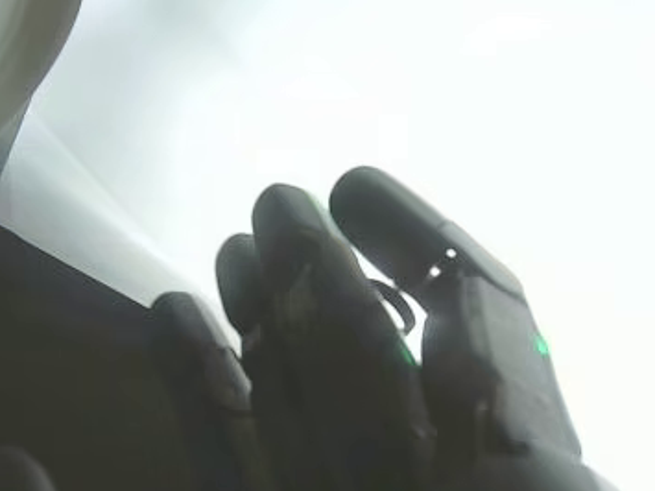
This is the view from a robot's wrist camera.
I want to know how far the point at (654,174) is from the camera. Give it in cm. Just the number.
45
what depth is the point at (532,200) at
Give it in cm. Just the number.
49
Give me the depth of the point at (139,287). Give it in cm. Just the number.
68
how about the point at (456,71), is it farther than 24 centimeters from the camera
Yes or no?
Yes.
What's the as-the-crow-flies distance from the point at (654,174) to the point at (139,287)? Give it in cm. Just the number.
50
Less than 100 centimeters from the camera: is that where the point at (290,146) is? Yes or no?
Yes.
